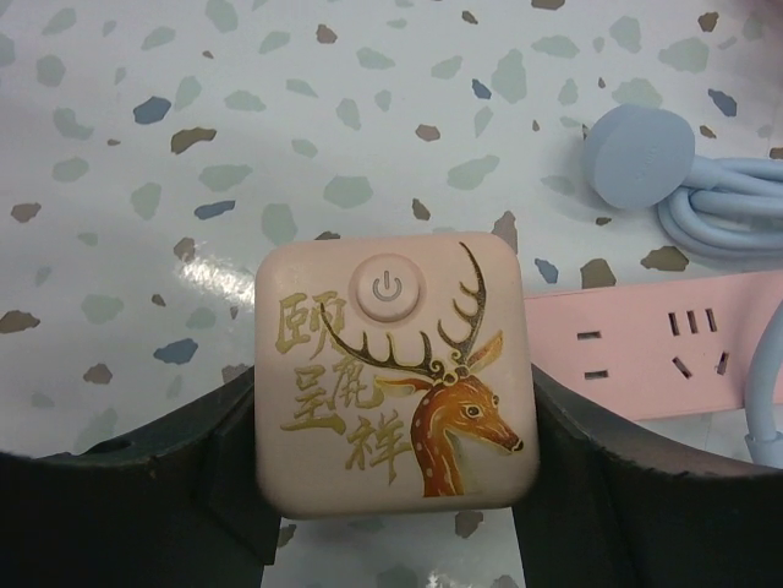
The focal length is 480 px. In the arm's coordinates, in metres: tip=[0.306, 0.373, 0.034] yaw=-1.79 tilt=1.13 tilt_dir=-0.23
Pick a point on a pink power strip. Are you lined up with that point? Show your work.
Pink power strip: at (656, 349)
Going straight down, the gripper lands at: (396, 359)
Error right in the picture ≈ 0.086 m
Error up in the picture ≈ 0.005 m
Picture right, in the arm's axes = (cos(yaw), sin(yaw)) = (cos(-1.79), sin(-1.79)) = (-0.217, -0.976)
Picture up, in the arm's axes = (-sin(yaw), cos(yaw)) = (0.976, -0.217)
Move = error right × picture right + error up × picture up = 0.086 × (-0.217, -0.976) + 0.005 × (0.976, -0.217) = (-0.014, -0.085) m
New position = tip + move = (0.306, 0.373) + (-0.014, -0.085) = (0.292, 0.288) m
Distance to move = √((-0.014)² + (-0.085)²) = 0.086 m
Lined up (within 0.02 m)? 0.086 ≥ 0.02, so no
